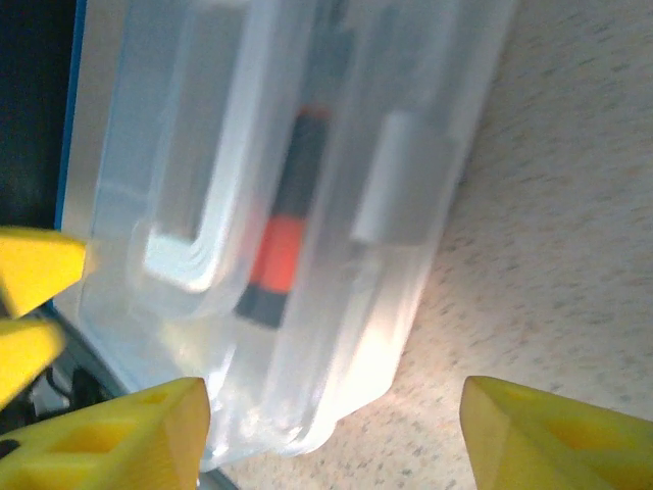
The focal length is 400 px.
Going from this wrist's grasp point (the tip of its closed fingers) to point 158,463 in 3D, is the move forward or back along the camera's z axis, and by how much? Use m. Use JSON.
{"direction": "back", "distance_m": 0.025}

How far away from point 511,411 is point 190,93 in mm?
176

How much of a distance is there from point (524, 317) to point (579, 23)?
13.6 centimetres

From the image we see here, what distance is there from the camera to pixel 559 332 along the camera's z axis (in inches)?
7.06

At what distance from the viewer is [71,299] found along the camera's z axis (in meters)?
0.575

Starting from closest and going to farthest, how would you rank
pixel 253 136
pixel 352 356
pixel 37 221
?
pixel 253 136 < pixel 352 356 < pixel 37 221

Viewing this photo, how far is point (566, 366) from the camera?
17.7cm

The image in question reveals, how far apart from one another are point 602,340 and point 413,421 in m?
0.105

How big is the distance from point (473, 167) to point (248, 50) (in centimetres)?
12.8

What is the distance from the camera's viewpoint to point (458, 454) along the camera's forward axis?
0.676 feet

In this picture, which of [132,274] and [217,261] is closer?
[217,261]

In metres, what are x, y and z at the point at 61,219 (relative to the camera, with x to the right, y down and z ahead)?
(-0.438, -0.048, 0.651)

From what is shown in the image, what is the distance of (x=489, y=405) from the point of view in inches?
3.04

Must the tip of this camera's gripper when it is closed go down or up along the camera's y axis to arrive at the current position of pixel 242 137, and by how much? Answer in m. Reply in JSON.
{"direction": "up", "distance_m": 0.074}

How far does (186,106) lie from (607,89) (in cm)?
18.5

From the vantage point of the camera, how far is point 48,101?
63.1cm

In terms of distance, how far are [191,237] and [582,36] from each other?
19.2 cm

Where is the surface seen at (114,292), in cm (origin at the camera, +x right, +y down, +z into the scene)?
(-11.1, 2.2, 20.6)

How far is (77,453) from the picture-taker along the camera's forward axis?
0.064m

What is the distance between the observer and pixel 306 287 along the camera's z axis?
0.168 metres

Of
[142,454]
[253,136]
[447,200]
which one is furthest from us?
[447,200]

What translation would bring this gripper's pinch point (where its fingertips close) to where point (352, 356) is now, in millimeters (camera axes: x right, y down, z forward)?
(9, 13, 84)

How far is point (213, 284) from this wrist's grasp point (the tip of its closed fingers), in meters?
0.079

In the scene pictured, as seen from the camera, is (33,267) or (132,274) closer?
(132,274)

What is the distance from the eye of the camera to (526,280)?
189mm

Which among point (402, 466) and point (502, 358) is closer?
point (502, 358)

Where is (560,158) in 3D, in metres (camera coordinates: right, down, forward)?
(0.106, -0.041, 0.181)
